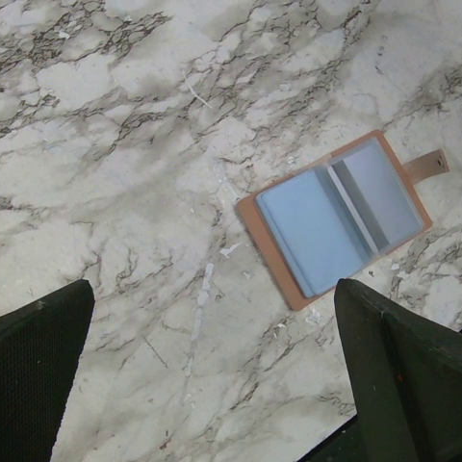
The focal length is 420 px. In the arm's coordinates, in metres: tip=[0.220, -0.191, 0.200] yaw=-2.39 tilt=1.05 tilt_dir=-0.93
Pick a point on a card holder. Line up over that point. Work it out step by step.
Card holder: at (337, 217)
Where the gripper would land: (175, 297)
Gap right in the picture ≈ 0.135 m
Gap up in the picture ≈ 0.068 m
Picture right, in the arm's axes = (cos(yaw), sin(yaw)) = (cos(-2.39), sin(-2.39)) = (-0.731, -0.683)
Picture up, in the arm's axes = (-sin(yaw), cos(yaw)) = (0.683, -0.731)
Move = gap right × picture right + gap up × picture up = 0.135 × (-0.731, -0.683) + 0.068 × (0.683, -0.731) = (-0.052, -0.142) m
Goal = tip + move = (0.220, -0.191) + (-0.052, -0.142) = (0.168, -0.333) m
Distance to move = √((-0.052)² + (-0.142)²) = 0.151 m
Lined up before moving (within 0.02 m)? 0.151 ≥ 0.02, so no
